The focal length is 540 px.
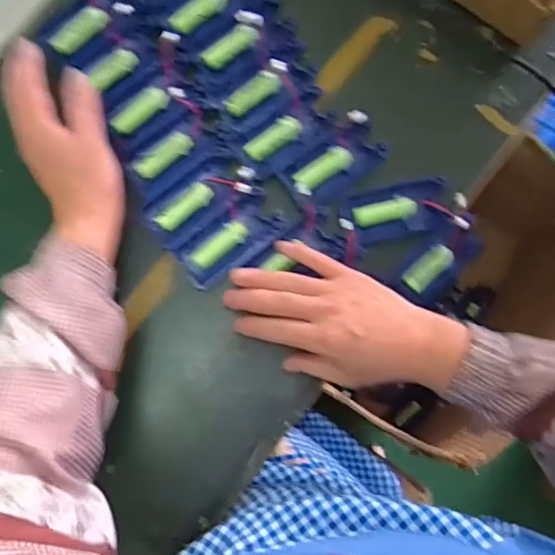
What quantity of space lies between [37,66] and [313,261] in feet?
0.843

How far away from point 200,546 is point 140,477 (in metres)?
0.084

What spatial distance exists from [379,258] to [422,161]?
0.401ft

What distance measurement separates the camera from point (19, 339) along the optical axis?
0.345 metres

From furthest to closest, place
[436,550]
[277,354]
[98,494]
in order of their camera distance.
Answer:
[277,354], [98,494], [436,550]

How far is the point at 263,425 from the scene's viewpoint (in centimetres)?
44.8

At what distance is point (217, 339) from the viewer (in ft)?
1.515

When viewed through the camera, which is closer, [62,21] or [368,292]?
[368,292]

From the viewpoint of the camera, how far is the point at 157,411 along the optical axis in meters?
0.456

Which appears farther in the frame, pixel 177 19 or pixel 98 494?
pixel 177 19

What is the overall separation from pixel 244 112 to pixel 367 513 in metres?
0.333

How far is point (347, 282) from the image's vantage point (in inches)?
16.18

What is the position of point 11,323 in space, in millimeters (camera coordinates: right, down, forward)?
(-174, 30, 352)

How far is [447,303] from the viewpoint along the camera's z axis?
2.705 ft

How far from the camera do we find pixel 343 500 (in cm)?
37.9

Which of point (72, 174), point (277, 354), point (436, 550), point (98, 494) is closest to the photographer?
point (436, 550)

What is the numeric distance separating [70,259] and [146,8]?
244 millimetres

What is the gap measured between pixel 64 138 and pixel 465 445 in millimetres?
564

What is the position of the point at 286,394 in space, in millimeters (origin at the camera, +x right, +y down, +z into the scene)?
(8, 97, 447)

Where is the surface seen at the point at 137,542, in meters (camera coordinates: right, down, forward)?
(-0.113, 0.214, 0.433)

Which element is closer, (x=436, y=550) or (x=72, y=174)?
(x=436, y=550)

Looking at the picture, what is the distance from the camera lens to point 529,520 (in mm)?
766

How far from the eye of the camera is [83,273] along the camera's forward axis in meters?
0.384
